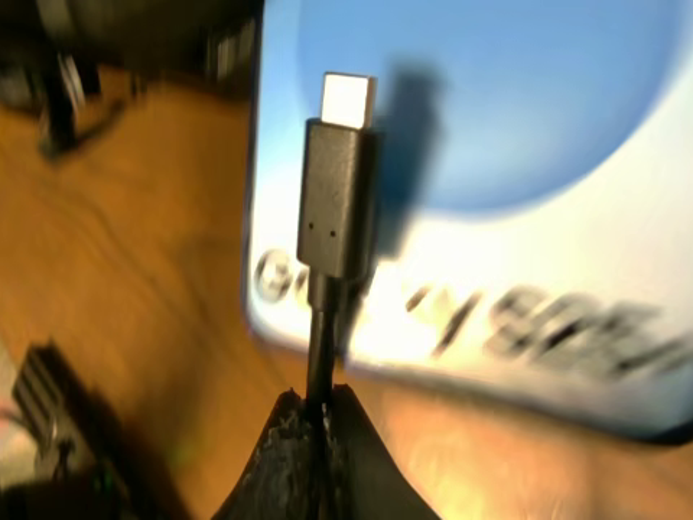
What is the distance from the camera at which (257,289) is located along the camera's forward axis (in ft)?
0.289

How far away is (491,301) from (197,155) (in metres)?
0.365

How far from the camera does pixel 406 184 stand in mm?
77

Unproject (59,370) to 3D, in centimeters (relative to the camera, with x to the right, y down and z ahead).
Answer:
(-28.2, 10.9, 43.6)

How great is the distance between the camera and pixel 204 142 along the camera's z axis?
387mm

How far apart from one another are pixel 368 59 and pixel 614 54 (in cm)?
3.5

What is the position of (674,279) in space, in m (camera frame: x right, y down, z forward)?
(0.041, 0.002, 0.062)

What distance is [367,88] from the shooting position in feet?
0.223

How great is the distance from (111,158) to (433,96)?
0.474 meters

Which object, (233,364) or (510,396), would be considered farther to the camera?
(233,364)

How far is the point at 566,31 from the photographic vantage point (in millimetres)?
66

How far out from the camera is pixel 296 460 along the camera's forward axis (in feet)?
0.217

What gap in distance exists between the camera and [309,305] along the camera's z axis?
79 mm

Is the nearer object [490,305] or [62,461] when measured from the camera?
[490,305]

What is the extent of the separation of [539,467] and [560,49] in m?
0.204

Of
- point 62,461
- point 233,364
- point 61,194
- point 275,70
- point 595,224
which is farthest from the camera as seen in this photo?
point 61,194

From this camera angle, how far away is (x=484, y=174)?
7.1 centimetres
